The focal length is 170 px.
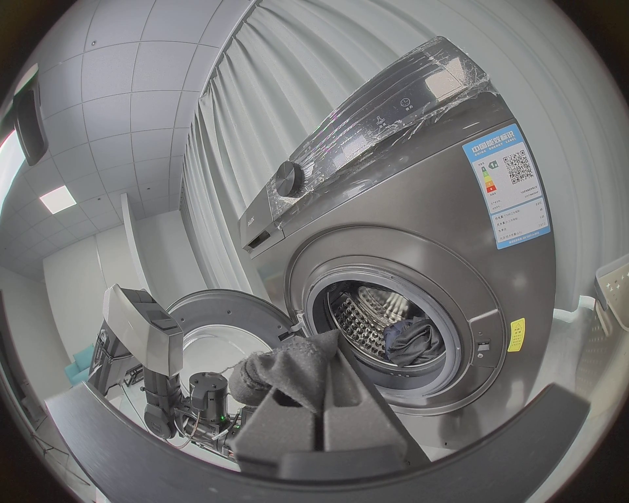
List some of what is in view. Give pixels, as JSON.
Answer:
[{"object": "grey fabric", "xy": [289, 366]}]

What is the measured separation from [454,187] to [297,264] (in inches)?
11.71

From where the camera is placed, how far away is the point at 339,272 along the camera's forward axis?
11.04 inches

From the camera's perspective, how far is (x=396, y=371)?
34.0cm

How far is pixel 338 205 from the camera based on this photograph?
0.23 metres

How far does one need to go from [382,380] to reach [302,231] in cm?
39.3

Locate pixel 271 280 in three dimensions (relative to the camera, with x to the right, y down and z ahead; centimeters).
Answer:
(-11.6, 8.0, 44.6)

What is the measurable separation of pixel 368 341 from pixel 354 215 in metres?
0.44

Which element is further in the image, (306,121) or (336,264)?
(306,121)

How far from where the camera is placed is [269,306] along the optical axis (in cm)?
40.9

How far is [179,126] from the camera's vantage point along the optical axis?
1.58 metres

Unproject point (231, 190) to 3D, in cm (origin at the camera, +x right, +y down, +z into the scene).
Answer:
(-70.8, -52.2, 131.5)

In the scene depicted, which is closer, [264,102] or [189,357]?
[189,357]

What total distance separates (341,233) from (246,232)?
0.949ft

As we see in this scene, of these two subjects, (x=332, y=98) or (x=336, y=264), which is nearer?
(x=336, y=264)

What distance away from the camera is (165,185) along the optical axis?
8.059 ft

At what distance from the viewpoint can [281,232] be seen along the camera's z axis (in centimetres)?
33.8

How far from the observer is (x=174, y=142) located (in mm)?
1782
